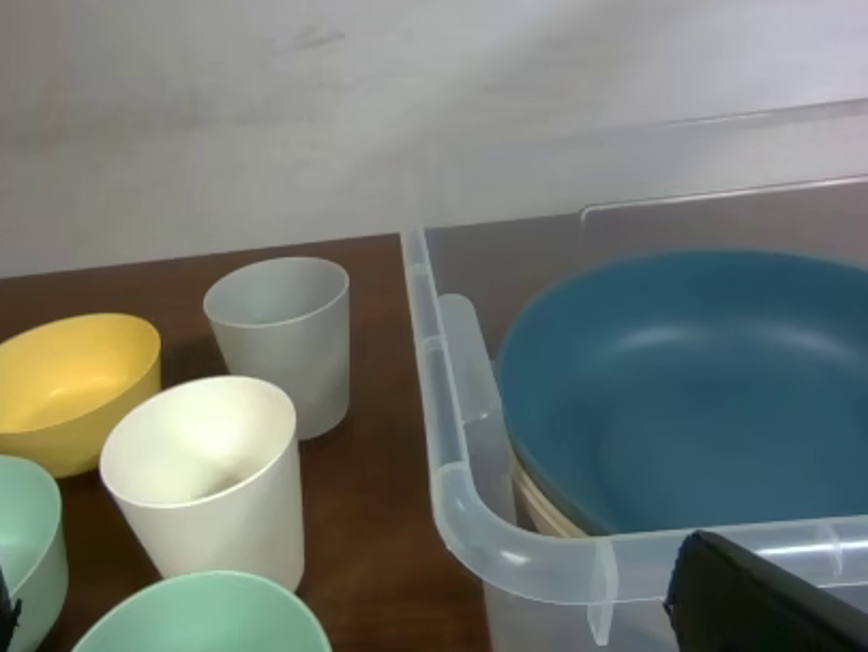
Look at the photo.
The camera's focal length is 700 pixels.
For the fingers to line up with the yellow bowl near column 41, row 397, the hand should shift 0.197 m left.
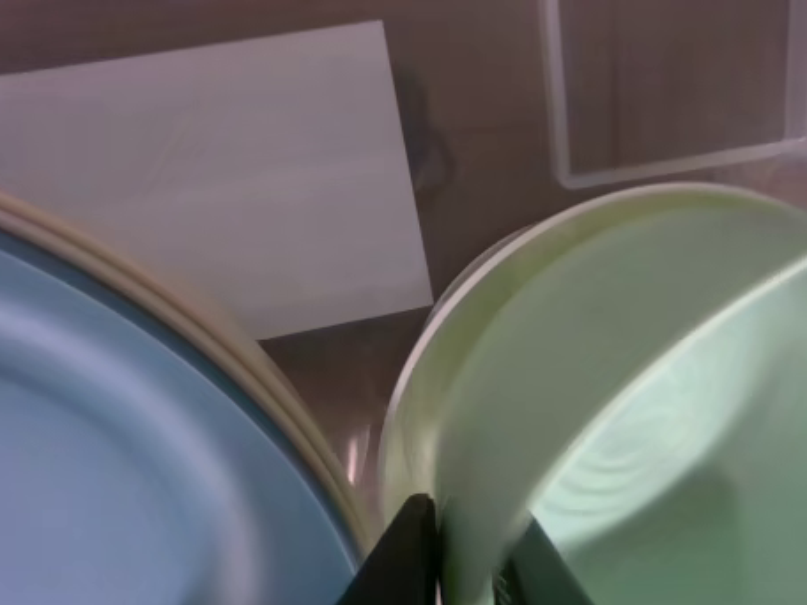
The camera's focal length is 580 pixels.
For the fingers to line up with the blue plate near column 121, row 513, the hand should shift 0.084 m left.
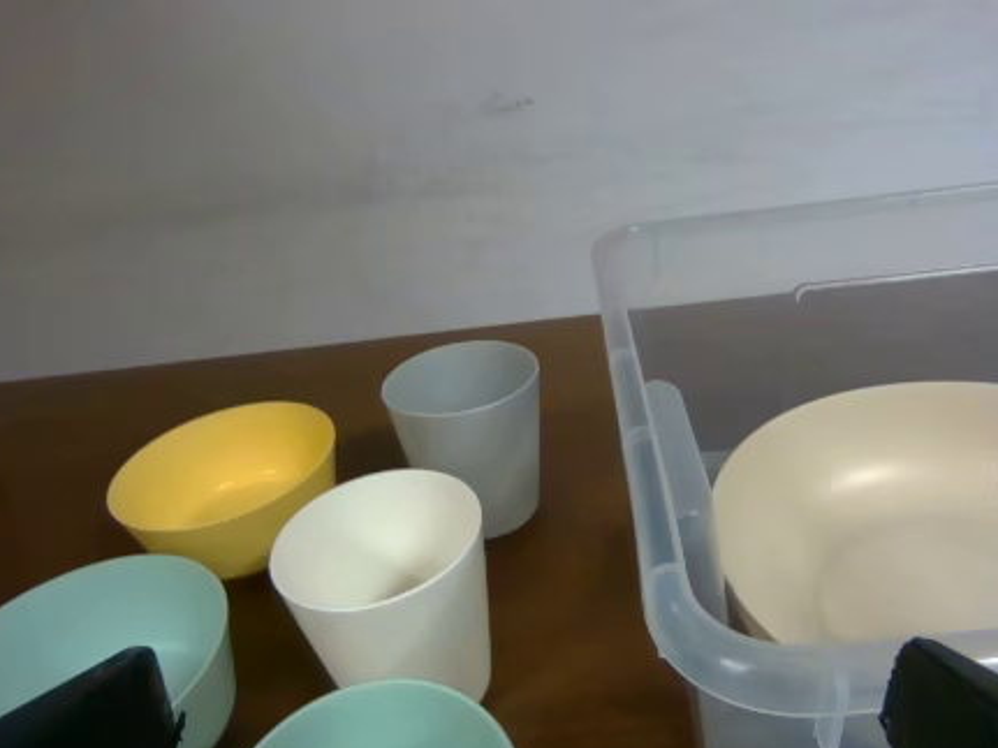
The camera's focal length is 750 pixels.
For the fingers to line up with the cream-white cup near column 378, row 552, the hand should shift 0.065 m left.
